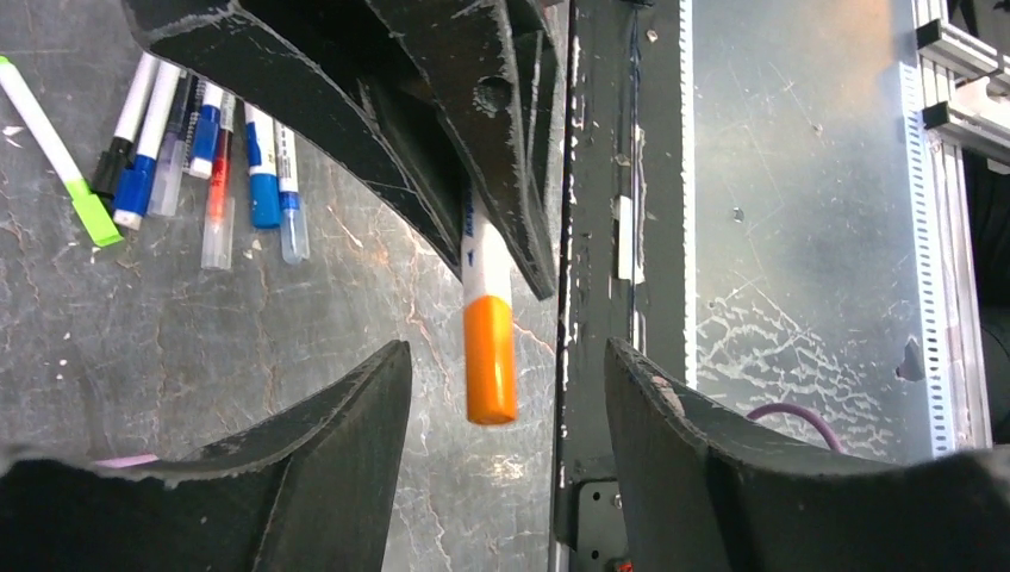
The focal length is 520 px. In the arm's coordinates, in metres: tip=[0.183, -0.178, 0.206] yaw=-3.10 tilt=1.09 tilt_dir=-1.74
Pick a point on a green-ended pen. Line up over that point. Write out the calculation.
Green-ended pen: pixel (89, 207)
Spot straight below the gripper: (395, 363)
Gap right in the image ≈ -0.165 m
Gap up in the image ≈ 0.080 m
Image right, in the arm's axes = (cos(yaw), sin(yaw)) = (cos(-3.10), sin(-3.10)) = (-0.999, -0.042)
Image up, in the arm's axes = (-sin(yaw), cos(yaw)) = (0.042, -0.999)
Move = gap right * image right + gap up * image up = -0.165 * (-0.999, -0.042) + 0.080 * (0.042, -0.999) = (0.168, -0.073) m
Goal = tip + move = (0.183, -0.178) + (0.168, -0.073) = (0.351, -0.251) m
Distance to move = sqrt(0.168^2 + (-0.073)^2) = 0.183 m
Lined up already (within 0.02 m)? 0.183 >= 0.02, so no
